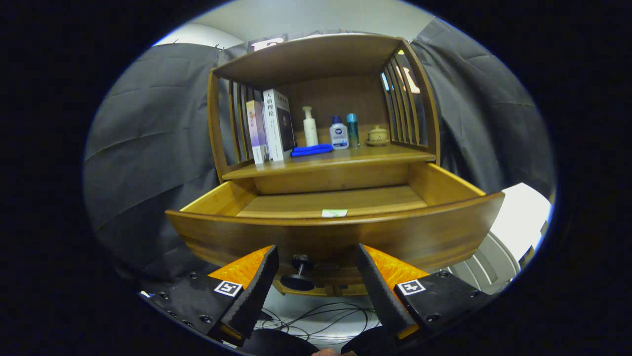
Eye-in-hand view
The camera sees the spot at (350, 211) at a depth of 35.2 cm.
The folded blue cloth @ (312, 150) has a depth from the camera of 49.7 cm.
A string stretched from the pump bottle @ (309, 127) to the small lidded pot @ (377, 134) would measure 23.7 cm.
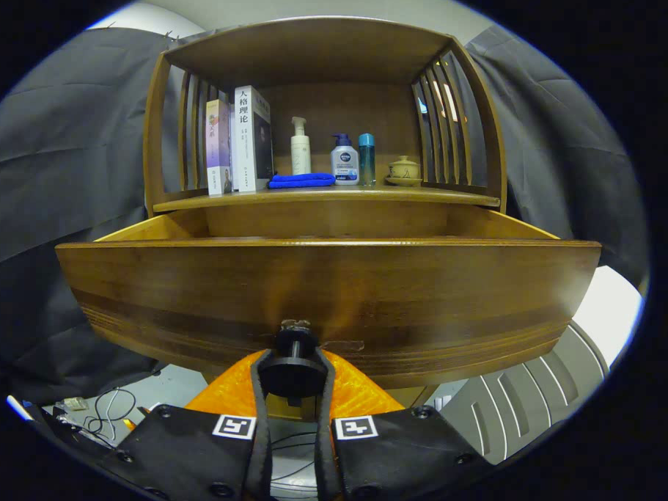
The camera sees the small lidded pot @ (402, 170) at a depth of 50.3 cm.
The white-and-blue pump bottle @ (345, 159) has a depth from the camera of 48.9 cm.
A string stretched from the black round knob @ (294, 366) to the spot at (479, 326) would measure 13.1 cm.
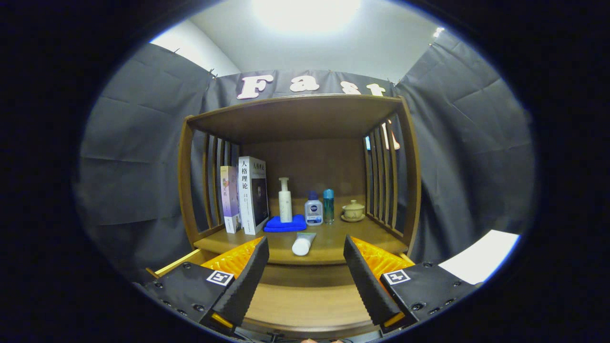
The camera sees the white pump bottle @ (285, 200) at a depth of 51.5 cm.
The white tube @ (303, 244) has a depth from the camera of 29.3 cm.
A string stretched from the white tube @ (303, 244) to the saucer @ (353, 220) would measure 26.5 cm.
